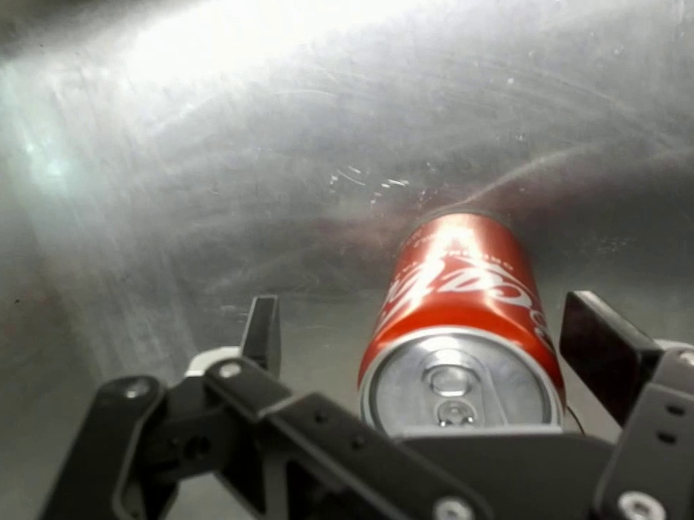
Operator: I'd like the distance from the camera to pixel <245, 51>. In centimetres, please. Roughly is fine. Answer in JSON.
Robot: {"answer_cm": 22}
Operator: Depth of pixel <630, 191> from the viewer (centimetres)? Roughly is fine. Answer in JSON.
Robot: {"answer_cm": 21}
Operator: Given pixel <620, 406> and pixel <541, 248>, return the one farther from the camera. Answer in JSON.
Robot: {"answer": "pixel <541, 248>"}
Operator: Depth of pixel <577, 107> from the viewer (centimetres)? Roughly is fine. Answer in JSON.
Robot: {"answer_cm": 21}
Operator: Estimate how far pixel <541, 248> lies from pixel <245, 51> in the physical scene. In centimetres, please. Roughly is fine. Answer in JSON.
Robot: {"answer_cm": 15}
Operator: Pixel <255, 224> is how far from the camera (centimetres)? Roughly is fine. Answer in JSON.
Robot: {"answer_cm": 25}
